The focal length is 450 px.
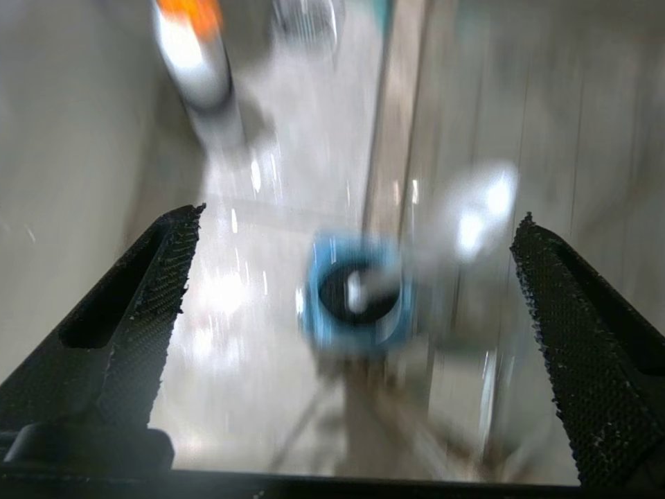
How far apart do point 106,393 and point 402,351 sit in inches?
15.69

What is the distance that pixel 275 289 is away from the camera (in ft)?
1.969

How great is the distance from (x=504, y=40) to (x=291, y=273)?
452mm

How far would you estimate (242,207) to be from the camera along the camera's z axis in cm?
61.8

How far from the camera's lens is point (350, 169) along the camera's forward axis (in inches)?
25.11

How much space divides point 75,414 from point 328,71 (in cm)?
67.7

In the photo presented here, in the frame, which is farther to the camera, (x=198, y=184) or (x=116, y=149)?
(x=198, y=184)

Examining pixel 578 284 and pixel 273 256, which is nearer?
pixel 578 284

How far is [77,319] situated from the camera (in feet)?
0.250

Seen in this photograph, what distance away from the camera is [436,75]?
639 mm

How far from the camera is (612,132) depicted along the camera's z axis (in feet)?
2.173

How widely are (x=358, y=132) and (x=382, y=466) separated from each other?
455 millimetres

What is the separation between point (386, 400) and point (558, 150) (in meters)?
0.426

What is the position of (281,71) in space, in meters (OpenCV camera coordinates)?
(-0.077, -0.267, 0.664)

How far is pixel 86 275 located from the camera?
1.511 feet

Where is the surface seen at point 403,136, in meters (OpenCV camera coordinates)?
(0.095, -0.154, 0.609)

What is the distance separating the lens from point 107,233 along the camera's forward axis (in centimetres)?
49.4

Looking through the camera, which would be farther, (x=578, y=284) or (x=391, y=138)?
(x=391, y=138)

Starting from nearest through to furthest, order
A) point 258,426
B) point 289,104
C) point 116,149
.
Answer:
point 116,149
point 258,426
point 289,104

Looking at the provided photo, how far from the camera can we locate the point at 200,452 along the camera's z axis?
55.5 centimetres

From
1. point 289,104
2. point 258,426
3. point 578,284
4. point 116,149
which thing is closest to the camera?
point 578,284

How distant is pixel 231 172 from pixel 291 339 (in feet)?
0.808

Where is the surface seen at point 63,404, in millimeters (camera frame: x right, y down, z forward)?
(-38, 22, 61)
